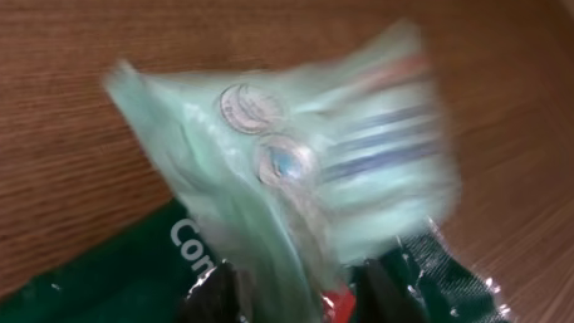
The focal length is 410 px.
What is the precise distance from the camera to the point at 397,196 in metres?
0.222

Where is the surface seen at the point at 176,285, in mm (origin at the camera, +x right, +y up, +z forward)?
(-36, -41, 138)

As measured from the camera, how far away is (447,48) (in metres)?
0.327

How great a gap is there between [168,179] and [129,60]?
5.9 cm

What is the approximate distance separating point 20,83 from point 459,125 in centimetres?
26.1

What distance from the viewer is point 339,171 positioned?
0.666ft

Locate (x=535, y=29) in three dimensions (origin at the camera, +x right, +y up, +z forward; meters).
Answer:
(0.296, 0.156, 0.462)

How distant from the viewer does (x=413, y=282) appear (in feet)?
0.644

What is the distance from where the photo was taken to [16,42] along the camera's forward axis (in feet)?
0.509

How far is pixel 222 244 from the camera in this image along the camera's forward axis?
146mm

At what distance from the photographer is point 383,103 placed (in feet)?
0.828

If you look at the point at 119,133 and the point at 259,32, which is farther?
the point at 259,32

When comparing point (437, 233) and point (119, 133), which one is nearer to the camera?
point (119, 133)

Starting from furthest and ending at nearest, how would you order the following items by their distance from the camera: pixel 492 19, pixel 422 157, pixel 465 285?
pixel 492 19 → pixel 422 157 → pixel 465 285

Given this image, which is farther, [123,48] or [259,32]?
[259,32]

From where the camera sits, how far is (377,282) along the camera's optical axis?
0.083 m

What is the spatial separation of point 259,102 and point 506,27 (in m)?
0.352

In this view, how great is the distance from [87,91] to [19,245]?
0.203 ft

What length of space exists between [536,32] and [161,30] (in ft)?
1.502

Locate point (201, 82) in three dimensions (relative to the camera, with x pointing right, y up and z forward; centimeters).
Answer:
(-4.0, 3.7, 19.0)

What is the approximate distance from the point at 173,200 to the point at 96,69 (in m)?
0.064

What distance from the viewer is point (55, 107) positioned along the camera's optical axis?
153mm

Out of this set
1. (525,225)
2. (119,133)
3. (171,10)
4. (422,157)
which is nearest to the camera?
(119,133)
